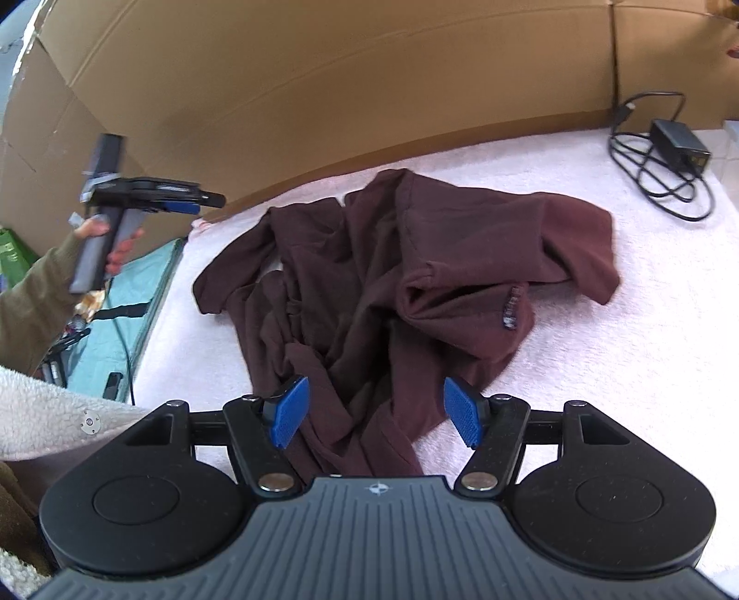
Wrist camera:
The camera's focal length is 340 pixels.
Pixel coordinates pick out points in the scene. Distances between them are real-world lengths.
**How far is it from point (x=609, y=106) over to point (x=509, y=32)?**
about 14.8 centimetres

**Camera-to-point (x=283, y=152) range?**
about 40.3 centimetres

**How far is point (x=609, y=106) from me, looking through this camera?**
about 27.2 centimetres

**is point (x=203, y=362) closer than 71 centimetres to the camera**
yes

